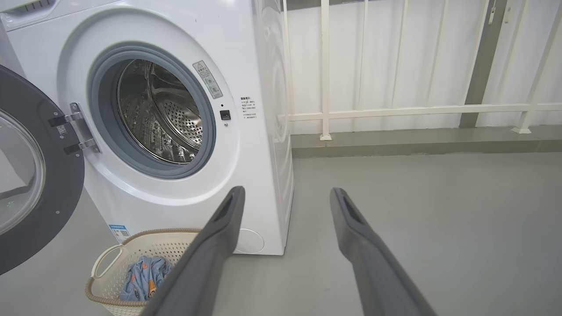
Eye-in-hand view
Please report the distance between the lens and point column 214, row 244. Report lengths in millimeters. Approximately 72 millimeters.
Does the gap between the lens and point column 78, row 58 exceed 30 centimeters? Yes.
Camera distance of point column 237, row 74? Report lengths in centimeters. Estimated at 43.2 centimeters.
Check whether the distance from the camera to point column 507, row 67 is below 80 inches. Yes.
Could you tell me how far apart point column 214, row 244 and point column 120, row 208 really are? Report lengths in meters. Approximately 0.753 meters.
